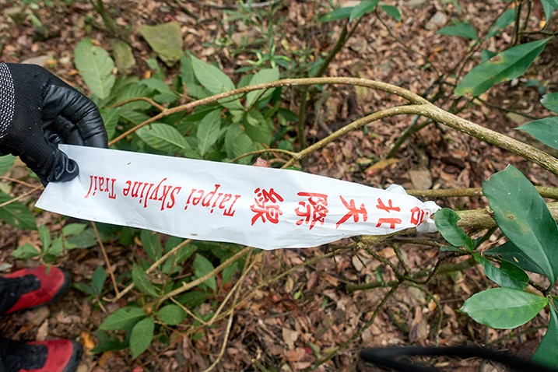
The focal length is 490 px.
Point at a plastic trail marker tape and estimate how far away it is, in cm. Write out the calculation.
Pixel: (226, 201)
Edge pixels: (49, 185), (432, 222)
Apparent span = √((432 - 49)² + (222 - 185)²) = 385 px
Real span ≈ 37.2 cm
Depth = focal length × real span / apparent span = 490 × 37.2 / 385 = 47.3 cm
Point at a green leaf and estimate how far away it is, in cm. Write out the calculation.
Pixel: (500, 68)
Edge pixels: (455, 93), (549, 39)
Apparent span = √((549 - 455)² + (93 - 39)²) = 108 px
Real span ≈ 12.9 cm
Depth = focal length × real span / apparent span = 490 × 12.9 / 108 = 58.5 cm
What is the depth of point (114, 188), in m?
0.503
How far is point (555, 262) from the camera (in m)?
0.397
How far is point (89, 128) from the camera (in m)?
0.581
